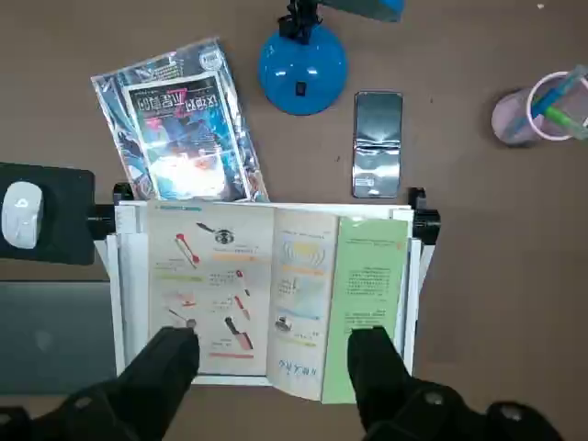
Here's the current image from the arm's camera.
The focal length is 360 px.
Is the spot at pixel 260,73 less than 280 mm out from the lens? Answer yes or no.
No
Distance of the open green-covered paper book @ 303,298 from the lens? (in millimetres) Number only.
445
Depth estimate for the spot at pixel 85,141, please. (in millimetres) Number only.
576
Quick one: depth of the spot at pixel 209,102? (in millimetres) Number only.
552
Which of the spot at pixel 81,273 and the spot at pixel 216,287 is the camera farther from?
spot at pixel 81,273
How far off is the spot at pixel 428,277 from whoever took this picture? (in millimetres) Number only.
601
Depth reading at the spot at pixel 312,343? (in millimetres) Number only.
446
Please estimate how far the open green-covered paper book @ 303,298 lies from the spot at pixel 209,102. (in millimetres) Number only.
335
